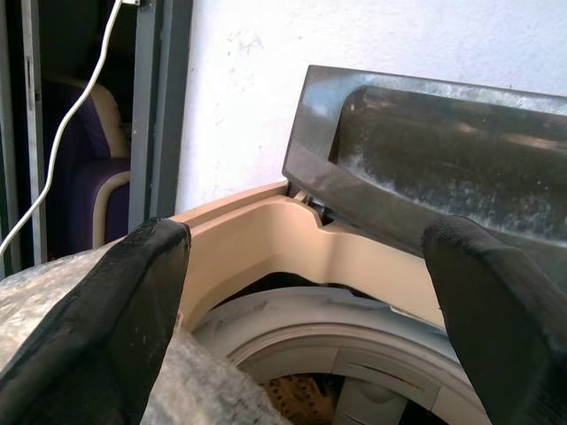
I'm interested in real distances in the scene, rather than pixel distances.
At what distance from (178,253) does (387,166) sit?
0.307 m

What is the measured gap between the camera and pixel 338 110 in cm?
39.0

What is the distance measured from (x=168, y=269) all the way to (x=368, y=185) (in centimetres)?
31.1

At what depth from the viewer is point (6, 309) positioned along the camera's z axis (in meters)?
0.155

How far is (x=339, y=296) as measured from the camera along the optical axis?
1.417 ft

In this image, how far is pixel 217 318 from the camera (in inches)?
14.79

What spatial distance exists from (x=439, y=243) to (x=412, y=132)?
28.0 cm

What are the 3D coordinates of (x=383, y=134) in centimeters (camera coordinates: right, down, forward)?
(9.9, -7.4, 36.4)

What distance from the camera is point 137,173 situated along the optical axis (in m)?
0.745

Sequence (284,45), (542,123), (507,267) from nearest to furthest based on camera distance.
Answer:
1. (507,267)
2. (542,123)
3. (284,45)

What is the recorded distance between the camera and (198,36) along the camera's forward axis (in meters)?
0.664

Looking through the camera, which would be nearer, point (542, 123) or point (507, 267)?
point (507, 267)

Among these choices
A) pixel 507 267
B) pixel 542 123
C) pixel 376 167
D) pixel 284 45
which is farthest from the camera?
pixel 284 45

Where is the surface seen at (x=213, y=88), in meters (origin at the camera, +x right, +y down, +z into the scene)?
(-0.131, -0.220, 0.666)

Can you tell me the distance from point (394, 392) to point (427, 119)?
335 millimetres

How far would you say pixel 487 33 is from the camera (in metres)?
0.435

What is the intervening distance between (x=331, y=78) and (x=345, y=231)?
17.0cm

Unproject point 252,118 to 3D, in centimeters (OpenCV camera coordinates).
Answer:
(-5.8, -15.8, 63.7)

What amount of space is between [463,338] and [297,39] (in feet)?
1.869

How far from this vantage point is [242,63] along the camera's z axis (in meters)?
0.625

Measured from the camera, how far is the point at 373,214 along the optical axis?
369 millimetres

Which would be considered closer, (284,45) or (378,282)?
(378,282)
